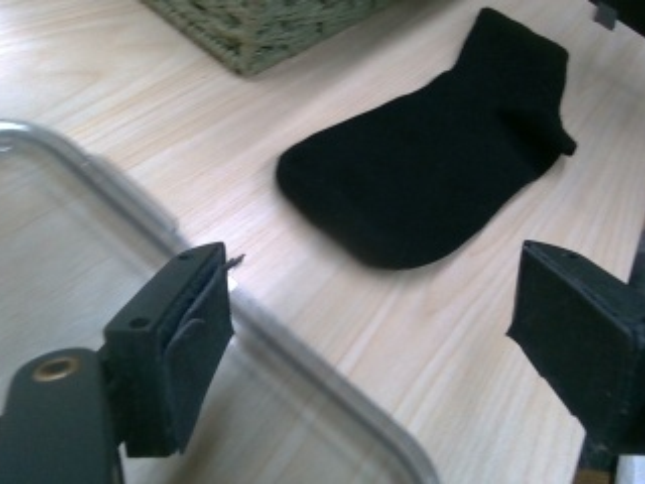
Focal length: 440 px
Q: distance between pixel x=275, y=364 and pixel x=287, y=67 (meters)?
0.151
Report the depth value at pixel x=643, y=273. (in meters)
0.287
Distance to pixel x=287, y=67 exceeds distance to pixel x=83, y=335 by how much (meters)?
0.094
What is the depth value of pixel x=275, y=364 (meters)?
0.139
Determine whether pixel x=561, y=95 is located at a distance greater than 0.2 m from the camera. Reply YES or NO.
YES
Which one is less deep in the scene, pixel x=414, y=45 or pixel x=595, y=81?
pixel x=414, y=45
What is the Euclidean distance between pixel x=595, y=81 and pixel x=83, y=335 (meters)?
0.361
